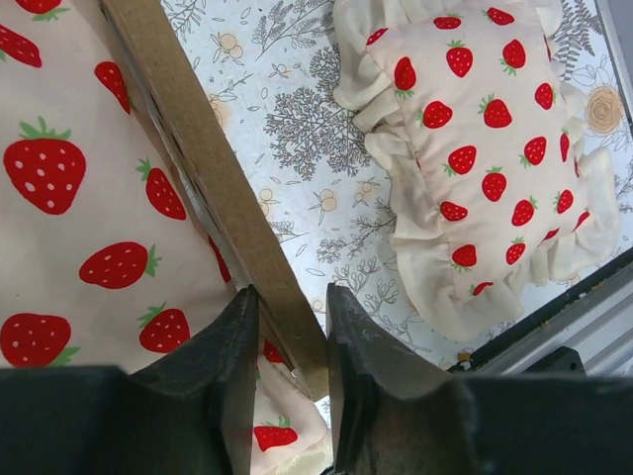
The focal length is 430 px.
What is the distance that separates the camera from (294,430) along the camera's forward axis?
15.4cm

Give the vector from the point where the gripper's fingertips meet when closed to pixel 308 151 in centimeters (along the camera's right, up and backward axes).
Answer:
(0.1, 7.7, -13.6)

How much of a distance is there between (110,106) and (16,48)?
2.3 centimetres

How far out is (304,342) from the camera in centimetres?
13.6

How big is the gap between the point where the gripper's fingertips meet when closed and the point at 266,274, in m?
0.023

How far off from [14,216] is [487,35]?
0.257m

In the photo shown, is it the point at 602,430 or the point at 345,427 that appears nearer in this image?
the point at 602,430

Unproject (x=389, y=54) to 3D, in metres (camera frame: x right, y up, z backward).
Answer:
(0.042, 0.106, -0.248)

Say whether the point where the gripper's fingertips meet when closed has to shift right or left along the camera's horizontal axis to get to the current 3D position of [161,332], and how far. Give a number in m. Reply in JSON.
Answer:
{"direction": "left", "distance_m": 0.037}

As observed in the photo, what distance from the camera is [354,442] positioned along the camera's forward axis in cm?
7.6

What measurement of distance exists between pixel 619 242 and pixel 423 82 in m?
0.262

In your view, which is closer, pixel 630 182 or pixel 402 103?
pixel 402 103

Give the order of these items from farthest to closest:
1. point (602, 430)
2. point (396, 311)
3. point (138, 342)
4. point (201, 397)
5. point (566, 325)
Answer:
1. point (566, 325)
2. point (396, 311)
3. point (138, 342)
4. point (201, 397)
5. point (602, 430)

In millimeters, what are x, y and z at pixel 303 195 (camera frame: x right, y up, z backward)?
(-9, 28, -286)

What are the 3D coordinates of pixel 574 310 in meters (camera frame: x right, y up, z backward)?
(0.223, -0.063, -0.372)

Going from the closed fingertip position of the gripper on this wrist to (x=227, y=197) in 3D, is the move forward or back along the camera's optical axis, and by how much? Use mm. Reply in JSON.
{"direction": "back", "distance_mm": 25}

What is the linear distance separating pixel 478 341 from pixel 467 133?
172 mm

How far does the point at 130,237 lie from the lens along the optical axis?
0.352 feet

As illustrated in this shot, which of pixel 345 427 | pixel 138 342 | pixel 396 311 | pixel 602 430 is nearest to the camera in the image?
pixel 602 430

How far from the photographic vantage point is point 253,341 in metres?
0.104

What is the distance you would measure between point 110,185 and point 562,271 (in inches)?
13.26

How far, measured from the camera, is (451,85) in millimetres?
247

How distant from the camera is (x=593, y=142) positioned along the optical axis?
36.0 centimetres

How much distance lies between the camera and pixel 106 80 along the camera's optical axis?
11.1 centimetres

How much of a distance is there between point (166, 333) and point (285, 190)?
0.575 feet

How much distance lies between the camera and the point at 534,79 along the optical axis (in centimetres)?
25.7

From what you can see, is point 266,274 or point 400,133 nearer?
point 266,274
